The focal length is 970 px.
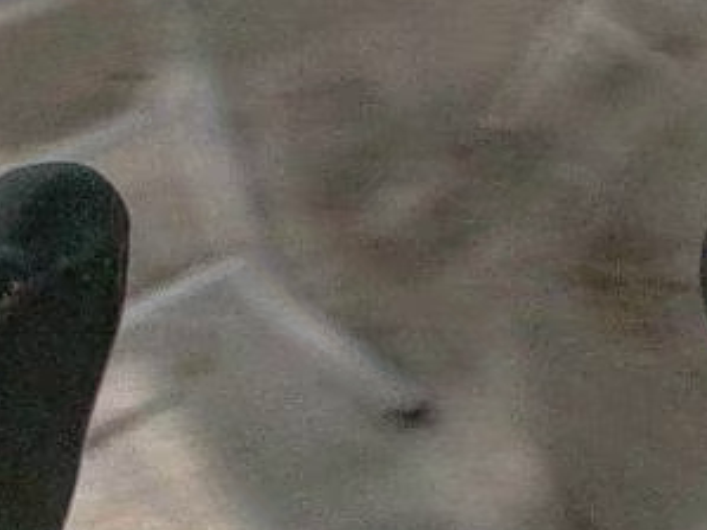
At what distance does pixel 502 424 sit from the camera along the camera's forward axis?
100.3 centimetres

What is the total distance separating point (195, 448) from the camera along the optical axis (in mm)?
944

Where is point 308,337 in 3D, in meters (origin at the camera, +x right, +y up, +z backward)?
(-0.043, -0.069, -0.946)

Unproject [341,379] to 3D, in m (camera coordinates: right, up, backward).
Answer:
(-0.012, -0.117, -1.009)

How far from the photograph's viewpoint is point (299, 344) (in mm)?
1032

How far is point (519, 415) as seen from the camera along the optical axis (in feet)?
3.33

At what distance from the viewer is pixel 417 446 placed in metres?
0.97

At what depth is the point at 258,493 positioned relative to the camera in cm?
92.4

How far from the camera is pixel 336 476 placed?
94.1 cm

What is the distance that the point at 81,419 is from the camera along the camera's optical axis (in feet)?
0.29

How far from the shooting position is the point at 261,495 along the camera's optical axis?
0.92 metres
